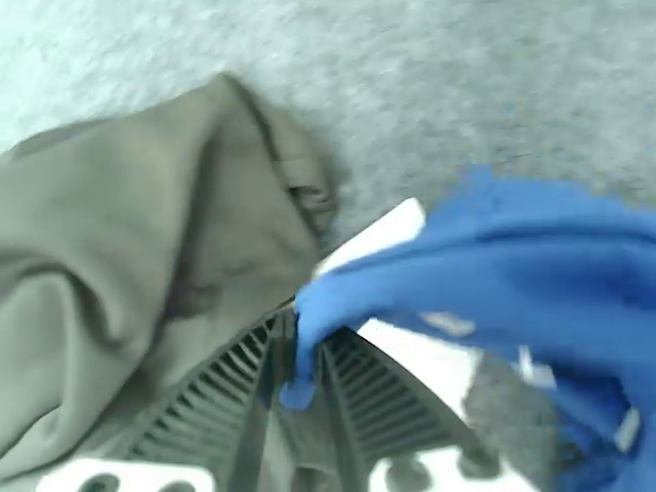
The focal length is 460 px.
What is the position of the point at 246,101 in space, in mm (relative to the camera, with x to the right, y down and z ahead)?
(-32, -57, 183)

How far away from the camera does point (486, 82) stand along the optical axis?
0.198 meters

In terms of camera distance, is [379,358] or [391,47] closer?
[379,358]

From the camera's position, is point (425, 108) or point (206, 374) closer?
point (206, 374)

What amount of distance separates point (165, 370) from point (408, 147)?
0.132 metres

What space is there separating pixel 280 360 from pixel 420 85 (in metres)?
0.139

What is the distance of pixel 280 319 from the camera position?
0.121 meters

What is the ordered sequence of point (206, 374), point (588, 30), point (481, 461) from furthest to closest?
point (588, 30), point (206, 374), point (481, 461)

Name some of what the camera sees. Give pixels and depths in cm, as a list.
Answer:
- olive-brown shirt (132,268): 15.7 cm

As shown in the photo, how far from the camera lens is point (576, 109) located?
0.642ft

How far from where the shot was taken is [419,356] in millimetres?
191

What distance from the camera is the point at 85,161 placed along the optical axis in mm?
163

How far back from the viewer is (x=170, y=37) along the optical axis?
0.206 meters

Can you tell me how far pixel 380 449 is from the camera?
0.261ft

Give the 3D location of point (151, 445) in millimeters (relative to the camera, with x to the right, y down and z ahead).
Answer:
(-30, 34, 79)

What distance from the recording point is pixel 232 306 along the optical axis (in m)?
0.167

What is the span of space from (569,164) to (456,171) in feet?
0.154

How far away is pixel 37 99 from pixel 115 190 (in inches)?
3.54
